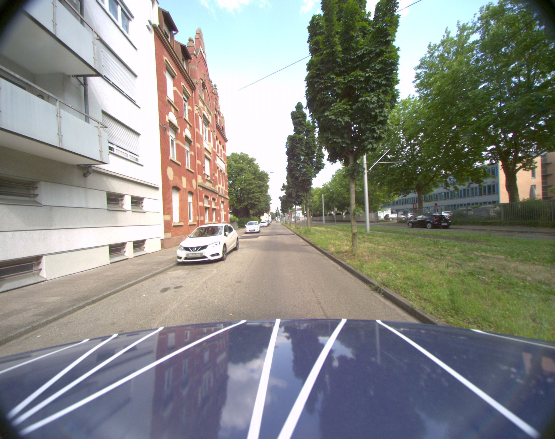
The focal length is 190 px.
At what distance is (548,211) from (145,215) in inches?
1065

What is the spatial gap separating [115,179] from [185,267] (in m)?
4.62

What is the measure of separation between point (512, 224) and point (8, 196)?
28.4m

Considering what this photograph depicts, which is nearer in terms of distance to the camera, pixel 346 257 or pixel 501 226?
pixel 346 257

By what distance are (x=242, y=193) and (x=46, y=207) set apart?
41.6 meters

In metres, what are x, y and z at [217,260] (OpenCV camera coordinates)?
(-2.30, 1.45, 7.29)

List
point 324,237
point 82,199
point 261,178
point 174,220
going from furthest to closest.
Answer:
point 261,178
point 324,237
point 174,220
point 82,199

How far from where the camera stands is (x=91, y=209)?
6894 millimetres

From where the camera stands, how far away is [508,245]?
321 inches

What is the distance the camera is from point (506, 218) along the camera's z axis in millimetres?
17408

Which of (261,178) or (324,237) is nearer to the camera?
(324,237)

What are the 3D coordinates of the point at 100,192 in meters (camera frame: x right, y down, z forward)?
(-6.64, -1.10, 7.28)

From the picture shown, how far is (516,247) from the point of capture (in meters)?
7.67

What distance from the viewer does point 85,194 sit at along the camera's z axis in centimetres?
665

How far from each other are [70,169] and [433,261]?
39.4 feet

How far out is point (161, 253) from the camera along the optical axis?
1052 cm

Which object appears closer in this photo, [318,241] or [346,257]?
[346,257]

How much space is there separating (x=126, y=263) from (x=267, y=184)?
4076cm

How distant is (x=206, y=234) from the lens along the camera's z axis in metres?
9.46

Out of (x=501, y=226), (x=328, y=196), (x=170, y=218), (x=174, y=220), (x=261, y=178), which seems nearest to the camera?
(x=170, y=218)

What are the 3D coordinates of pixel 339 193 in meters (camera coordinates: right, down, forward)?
(13.30, -6.21, 42.93)

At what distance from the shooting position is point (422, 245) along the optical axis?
9.01 meters

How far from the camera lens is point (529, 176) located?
118 ft
